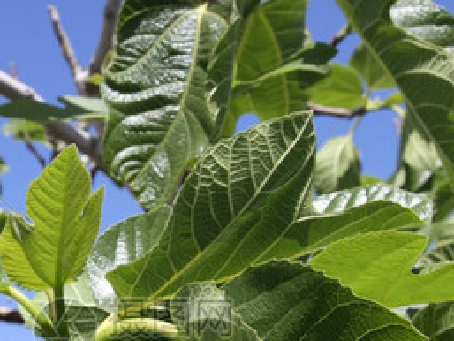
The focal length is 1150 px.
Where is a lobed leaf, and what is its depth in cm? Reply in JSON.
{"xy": [431, 285], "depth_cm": 38.3}
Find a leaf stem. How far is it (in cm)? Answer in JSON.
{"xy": [131, 327], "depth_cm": 38.8}
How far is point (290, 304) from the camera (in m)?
0.352
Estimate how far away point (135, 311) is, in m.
0.394
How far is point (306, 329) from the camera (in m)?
0.353
